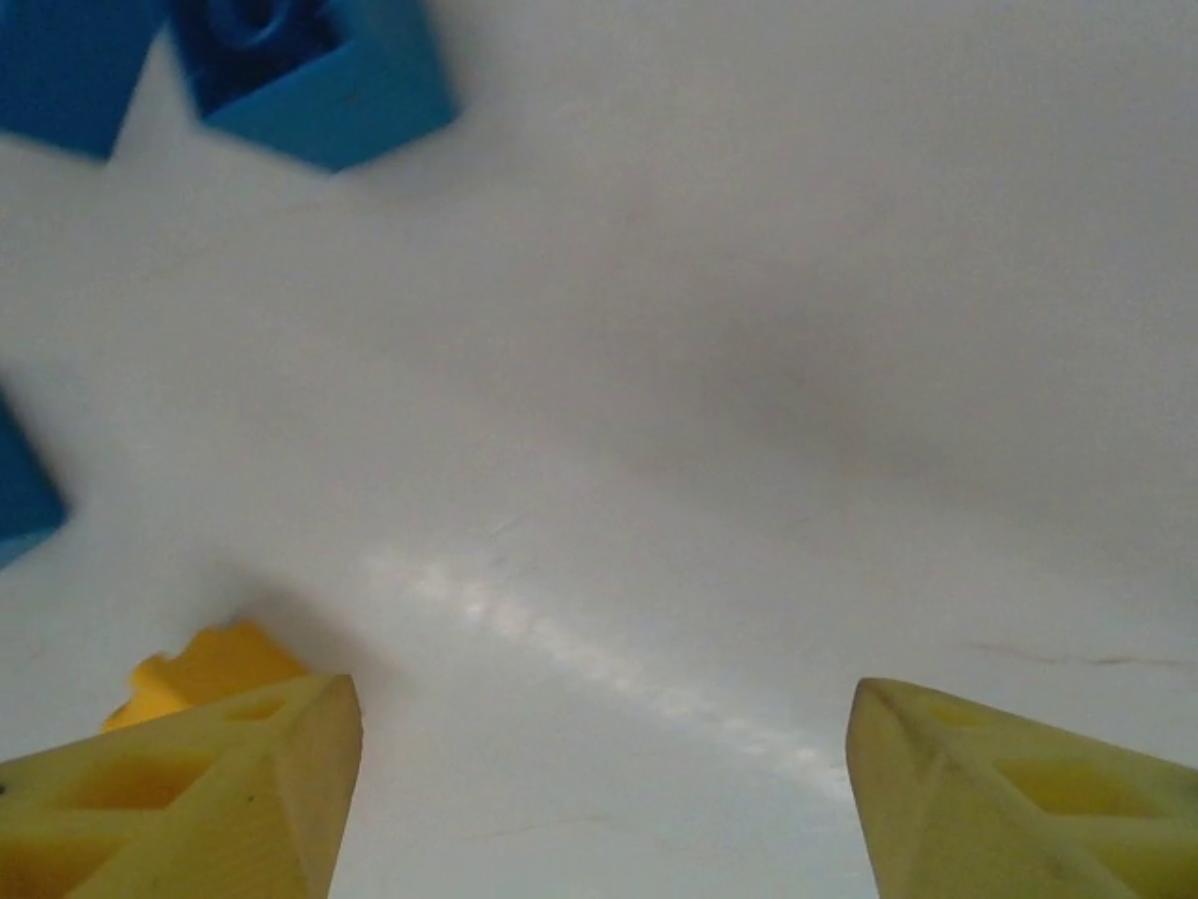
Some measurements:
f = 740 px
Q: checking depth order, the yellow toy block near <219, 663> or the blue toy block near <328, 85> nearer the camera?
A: the blue toy block
